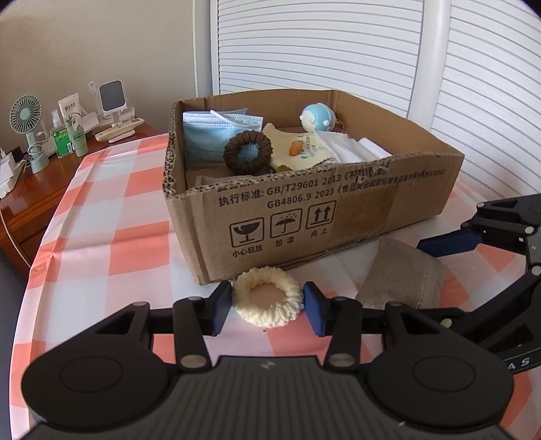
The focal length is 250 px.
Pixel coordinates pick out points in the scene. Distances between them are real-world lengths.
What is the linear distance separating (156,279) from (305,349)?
0.384 ft

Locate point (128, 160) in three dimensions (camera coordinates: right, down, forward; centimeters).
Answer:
(-19.9, -9.6, 31.5)

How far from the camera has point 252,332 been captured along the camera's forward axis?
146 mm

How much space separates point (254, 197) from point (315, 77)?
0.563 meters

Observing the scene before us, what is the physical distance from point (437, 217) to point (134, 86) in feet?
3.054

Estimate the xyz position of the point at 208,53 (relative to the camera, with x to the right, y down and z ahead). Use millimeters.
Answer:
(-226, -662, 778)

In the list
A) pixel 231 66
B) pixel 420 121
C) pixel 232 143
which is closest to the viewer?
pixel 232 143

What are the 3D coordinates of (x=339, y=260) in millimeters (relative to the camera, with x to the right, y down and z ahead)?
(56, 26, 188)

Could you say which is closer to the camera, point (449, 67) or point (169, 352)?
point (169, 352)

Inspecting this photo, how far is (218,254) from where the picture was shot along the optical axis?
0.150m

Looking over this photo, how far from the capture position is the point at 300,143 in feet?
0.907

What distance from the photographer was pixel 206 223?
0.131 metres

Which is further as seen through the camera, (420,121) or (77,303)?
(420,121)

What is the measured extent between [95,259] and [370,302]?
0.219m

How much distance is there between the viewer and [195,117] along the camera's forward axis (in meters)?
0.229

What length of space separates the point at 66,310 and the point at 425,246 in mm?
297

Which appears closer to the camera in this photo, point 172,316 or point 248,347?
point 172,316

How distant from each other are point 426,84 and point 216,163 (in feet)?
1.282

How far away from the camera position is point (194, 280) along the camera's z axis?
0.535 ft

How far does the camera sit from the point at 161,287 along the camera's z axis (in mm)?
169

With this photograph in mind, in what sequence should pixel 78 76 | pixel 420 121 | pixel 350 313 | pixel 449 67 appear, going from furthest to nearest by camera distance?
pixel 78 76 → pixel 420 121 → pixel 449 67 → pixel 350 313

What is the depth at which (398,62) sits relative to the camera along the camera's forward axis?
375 millimetres

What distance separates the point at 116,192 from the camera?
0.256 metres
